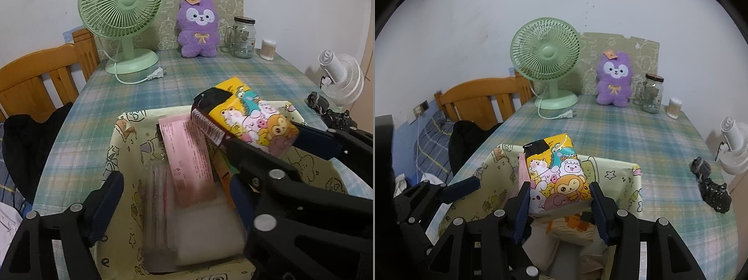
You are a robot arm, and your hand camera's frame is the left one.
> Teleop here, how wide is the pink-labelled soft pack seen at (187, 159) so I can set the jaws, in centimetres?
Probably around 3.7 centimetres.
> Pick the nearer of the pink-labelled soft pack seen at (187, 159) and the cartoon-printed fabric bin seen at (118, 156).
The cartoon-printed fabric bin.
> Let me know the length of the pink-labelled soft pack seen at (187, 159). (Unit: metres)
Maybe 0.088 metres.
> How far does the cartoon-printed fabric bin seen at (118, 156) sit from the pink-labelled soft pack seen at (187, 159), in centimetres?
It's about 6.4 centimetres.
